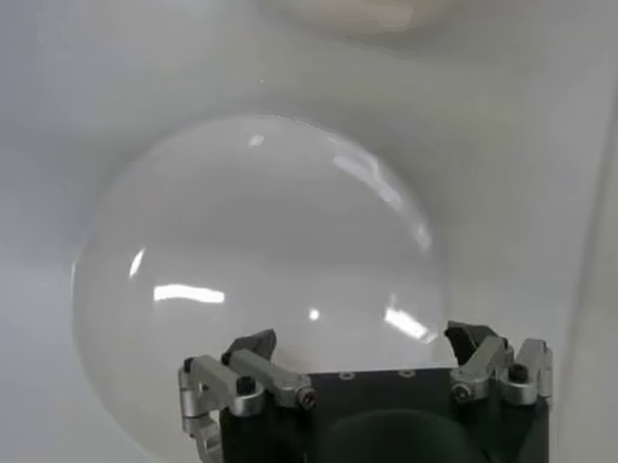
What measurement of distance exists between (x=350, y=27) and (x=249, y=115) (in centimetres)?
11.8

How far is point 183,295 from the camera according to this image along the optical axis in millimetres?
377

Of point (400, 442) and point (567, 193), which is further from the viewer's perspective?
point (567, 193)

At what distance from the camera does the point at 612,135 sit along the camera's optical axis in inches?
16.50

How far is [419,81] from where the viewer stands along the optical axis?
15.57 inches

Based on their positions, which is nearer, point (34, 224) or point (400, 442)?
point (400, 442)

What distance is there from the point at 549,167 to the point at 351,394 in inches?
14.70

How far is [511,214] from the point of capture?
411 mm

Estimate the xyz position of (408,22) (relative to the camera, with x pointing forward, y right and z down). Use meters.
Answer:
(0.379, 0.092, -0.193)

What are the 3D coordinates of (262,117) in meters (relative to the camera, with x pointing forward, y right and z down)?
(0.372, -0.040, -0.100)

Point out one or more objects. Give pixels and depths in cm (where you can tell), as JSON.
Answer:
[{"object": "plate", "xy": [263, 252], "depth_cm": 38.1}, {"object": "baozi", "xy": [356, 14]}]

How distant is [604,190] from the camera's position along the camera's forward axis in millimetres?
420

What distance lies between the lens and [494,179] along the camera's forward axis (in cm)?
40.8

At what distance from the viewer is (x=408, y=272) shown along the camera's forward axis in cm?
38.7

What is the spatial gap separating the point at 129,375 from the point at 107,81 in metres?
0.252

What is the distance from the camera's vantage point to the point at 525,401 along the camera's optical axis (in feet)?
0.457

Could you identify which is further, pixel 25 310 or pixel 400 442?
pixel 25 310

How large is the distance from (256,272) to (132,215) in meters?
0.113
